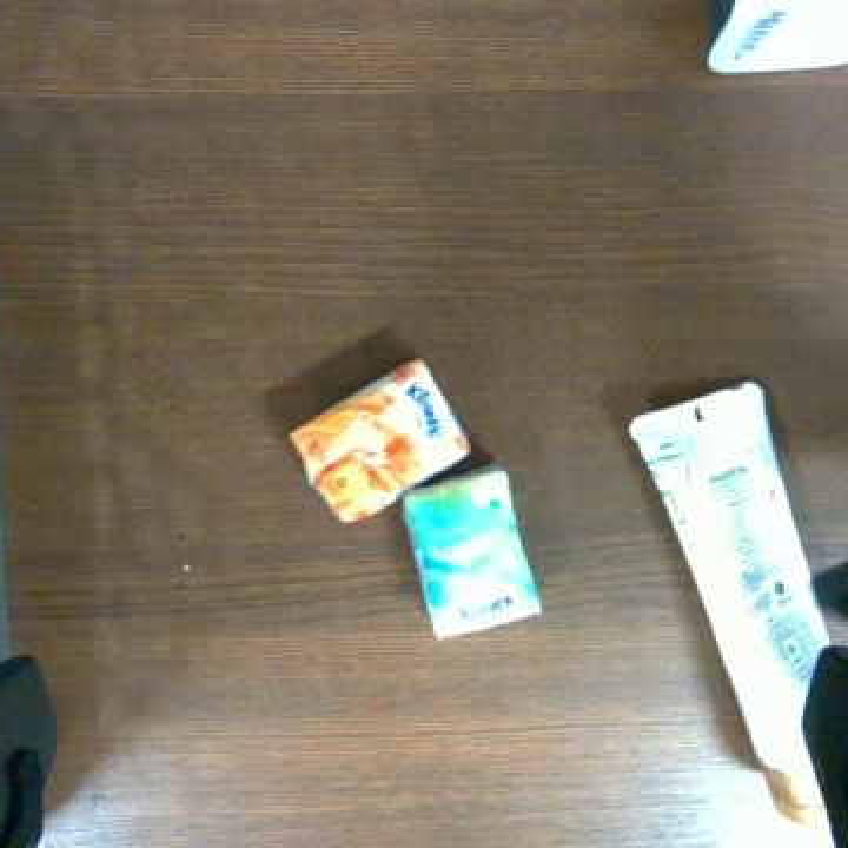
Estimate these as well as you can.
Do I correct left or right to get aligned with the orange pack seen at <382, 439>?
Left, I think.
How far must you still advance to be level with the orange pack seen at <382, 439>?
Around 10.3 inches forward.
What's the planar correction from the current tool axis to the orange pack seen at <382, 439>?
It's 1.0 inches left and 3.8 inches down.
